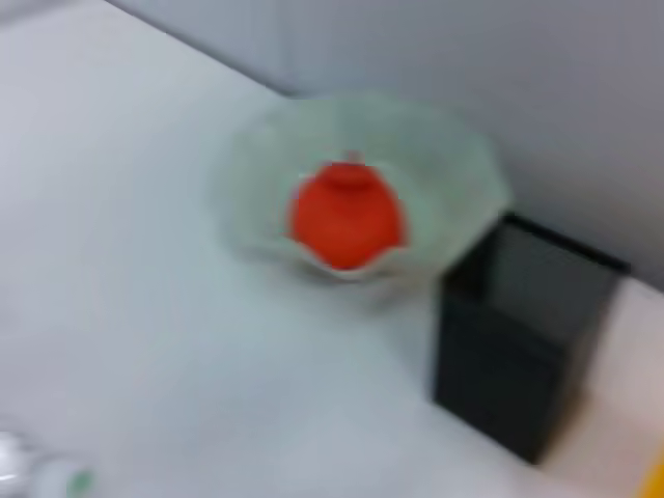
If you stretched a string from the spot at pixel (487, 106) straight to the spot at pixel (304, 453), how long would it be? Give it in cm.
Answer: It comes to 29.5cm.
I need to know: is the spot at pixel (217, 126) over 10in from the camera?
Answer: yes
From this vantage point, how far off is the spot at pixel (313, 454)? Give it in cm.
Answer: Close to 36.7cm.
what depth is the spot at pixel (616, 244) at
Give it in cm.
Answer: Depth: 49.9cm.
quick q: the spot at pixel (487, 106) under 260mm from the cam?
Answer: no
